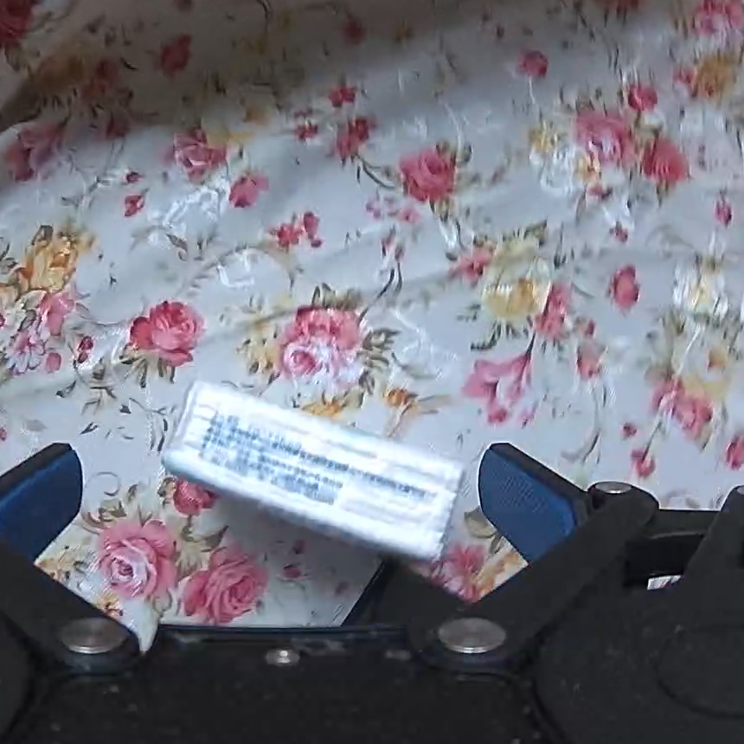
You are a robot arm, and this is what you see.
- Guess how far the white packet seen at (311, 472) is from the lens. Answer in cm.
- I'd estimate 15 cm.
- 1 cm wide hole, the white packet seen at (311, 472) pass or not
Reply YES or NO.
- NO
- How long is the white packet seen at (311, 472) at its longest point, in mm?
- Looks like 72 mm.
